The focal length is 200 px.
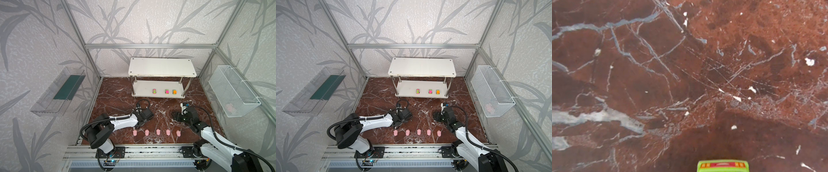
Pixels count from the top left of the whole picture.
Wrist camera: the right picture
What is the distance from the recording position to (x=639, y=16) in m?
0.144

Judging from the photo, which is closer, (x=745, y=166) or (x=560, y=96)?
(x=745, y=166)

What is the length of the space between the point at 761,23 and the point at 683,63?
0.191ft

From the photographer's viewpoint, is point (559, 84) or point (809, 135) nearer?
point (809, 135)

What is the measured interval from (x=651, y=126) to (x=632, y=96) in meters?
0.022

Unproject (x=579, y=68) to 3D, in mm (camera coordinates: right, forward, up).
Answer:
(-68, 143, 10)

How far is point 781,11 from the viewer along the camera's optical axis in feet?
0.434

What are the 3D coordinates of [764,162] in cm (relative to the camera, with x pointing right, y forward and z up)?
(4.7, 11.7, -4.5)

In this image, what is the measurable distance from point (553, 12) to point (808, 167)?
0.189 metres

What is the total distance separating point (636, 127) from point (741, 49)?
8.2cm

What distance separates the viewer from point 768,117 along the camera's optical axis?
0.400 feet

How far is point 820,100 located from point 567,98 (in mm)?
161

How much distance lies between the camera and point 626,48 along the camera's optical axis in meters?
0.142

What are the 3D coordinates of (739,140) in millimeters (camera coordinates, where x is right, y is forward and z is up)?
(32, 122, -32)

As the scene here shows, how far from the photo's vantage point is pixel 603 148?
132 mm

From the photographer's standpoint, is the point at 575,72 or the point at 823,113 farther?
the point at 575,72

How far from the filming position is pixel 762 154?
0.118m

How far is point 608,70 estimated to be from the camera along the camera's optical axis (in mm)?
141

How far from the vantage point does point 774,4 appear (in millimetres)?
134

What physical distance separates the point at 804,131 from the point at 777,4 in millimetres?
82

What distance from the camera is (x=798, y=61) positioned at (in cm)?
12.5
